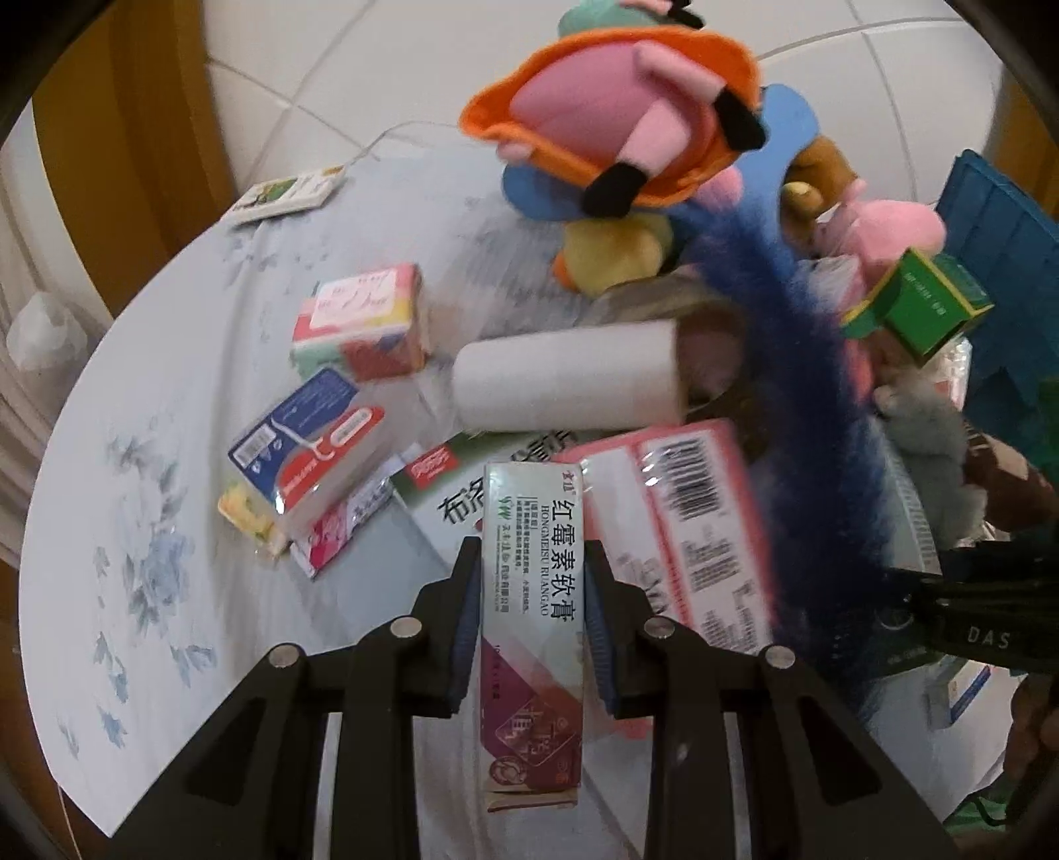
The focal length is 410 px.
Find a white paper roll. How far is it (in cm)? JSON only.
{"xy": [608, 378], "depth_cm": 16.2}
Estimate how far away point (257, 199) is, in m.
0.363
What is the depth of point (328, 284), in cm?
23.3
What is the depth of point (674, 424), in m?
0.156
